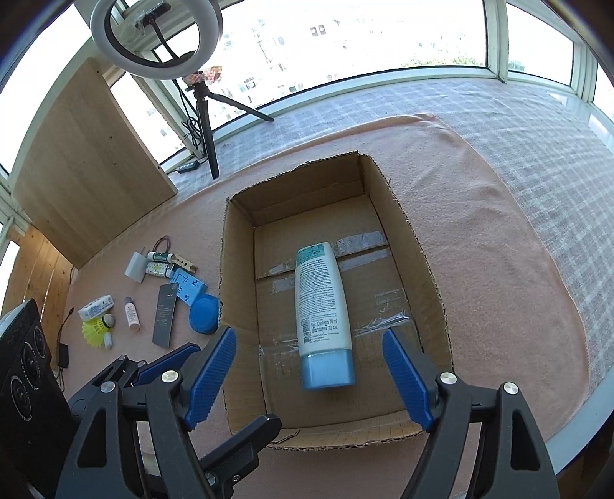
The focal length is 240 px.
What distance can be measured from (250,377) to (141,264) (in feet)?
1.007

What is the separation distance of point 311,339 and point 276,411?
9.0 centimetres

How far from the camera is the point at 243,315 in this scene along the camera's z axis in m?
0.229

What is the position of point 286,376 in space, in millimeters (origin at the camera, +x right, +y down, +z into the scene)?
(-21, 107, 213)

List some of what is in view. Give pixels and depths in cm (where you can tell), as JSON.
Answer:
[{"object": "open cardboard box", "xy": [239, 276], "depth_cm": 24.2}, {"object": "ring-light tripod", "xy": [207, 127]}, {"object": "yellow shuttlecock", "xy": [96, 330]}, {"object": "blue round lid", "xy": [204, 317], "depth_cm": 26.3}, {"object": "wooden board", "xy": [88, 161]}, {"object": "light-blue cap", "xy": [327, 370], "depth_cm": 17.5}]

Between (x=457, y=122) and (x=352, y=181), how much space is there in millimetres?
276

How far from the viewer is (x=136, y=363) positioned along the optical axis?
5.18 inches

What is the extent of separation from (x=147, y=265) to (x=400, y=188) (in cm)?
43.2

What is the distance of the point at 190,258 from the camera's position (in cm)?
33.6

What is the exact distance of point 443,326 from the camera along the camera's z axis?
0.463 feet

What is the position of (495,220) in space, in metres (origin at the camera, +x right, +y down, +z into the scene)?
(0.224, -0.055, 0.215)

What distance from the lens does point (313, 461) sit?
0.170 m

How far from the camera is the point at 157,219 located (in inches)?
16.88

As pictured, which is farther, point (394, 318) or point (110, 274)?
point (110, 274)

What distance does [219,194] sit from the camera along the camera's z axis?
384 millimetres

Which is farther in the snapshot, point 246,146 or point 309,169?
point 246,146

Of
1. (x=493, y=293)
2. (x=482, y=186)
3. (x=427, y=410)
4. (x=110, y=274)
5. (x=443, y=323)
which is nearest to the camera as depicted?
(x=427, y=410)

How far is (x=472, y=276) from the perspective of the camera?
0.663 feet
